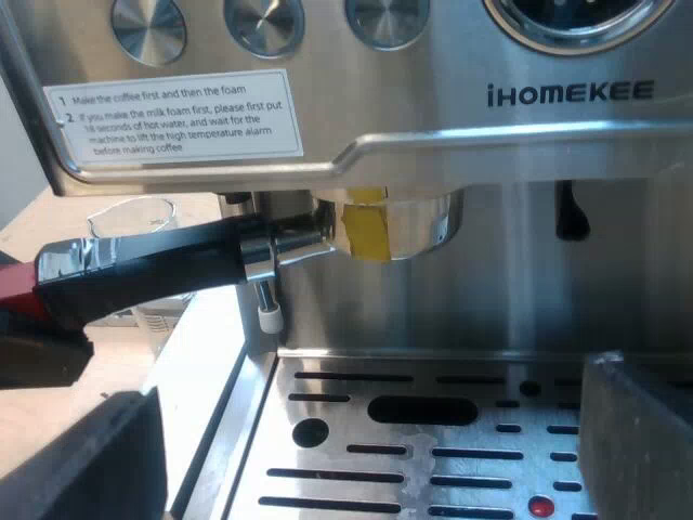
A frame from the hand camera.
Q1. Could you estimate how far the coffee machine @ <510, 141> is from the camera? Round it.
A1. Somewhere near 18cm.

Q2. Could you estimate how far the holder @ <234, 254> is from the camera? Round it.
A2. Somewhere near 26cm.

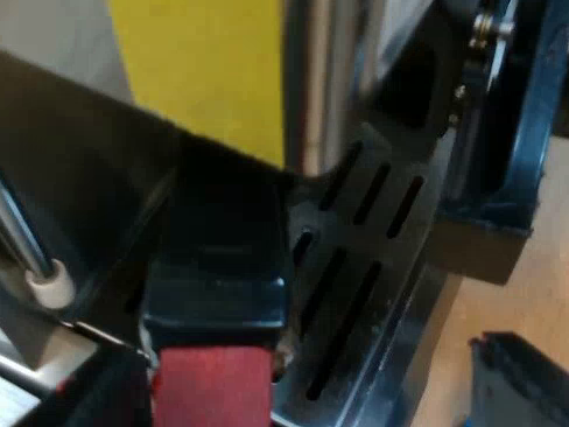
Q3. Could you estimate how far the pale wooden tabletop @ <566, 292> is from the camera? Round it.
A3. Somewhere near 35cm.

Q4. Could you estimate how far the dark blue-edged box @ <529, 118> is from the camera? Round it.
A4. Somewhere near 15cm.

